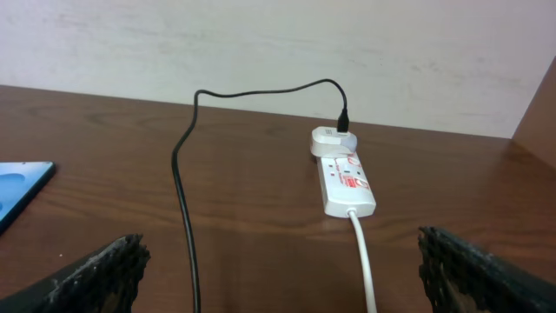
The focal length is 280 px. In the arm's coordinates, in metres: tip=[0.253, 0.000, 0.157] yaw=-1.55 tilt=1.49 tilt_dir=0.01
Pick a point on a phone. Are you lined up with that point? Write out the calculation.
Phone: at (23, 175)
Where the gripper would land, going straight down: below the picture
Error right in the picture ≈ -0.302 m
Error up in the picture ≈ 0.223 m
Picture right, in the arm's axes = (cos(yaw), sin(yaw)) = (cos(-1.55), sin(-1.55)) = (0.021, -1.000)
Picture up, in the arm's axes = (-sin(yaw), cos(yaw)) = (1.000, 0.021)
Move = error right * picture right + error up * picture up = -0.302 * (0.021, -1.000) + 0.223 * (1.000, 0.021) = (0.217, 0.307) m
Target = tip + move = (0.253, 0.000) + (0.217, 0.307) = (0.470, 0.307) m
Distance to move = sqrt(0.217^2 + 0.307^2) = 0.376 m
Lined up (within 0.02 m)? 0.376 >= 0.02, so no
